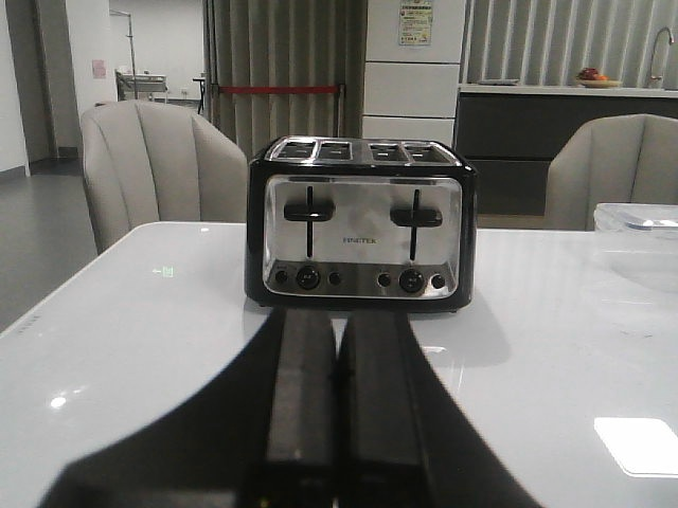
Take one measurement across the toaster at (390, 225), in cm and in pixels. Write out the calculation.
Actual size ≈ 25.0 cm
Edges: (247, 220), (475, 229)
Size in pixels = √((475 − 247)² + (229 − 220)²) = 228 px
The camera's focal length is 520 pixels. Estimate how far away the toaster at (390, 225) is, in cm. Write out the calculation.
Distance from the camera = focal length × actual size ÷ size in pixels = 520 × 25.0 ÷ 228 = 57.0 cm
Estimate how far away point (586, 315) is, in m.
0.617
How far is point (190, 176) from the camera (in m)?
1.656
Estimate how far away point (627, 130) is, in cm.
164.8
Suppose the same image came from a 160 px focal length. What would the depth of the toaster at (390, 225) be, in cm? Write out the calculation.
Distance from the camera = focal length × actual size ÷ size in pixels = 160 × 25.0 ÷ 228 = 17.5 cm
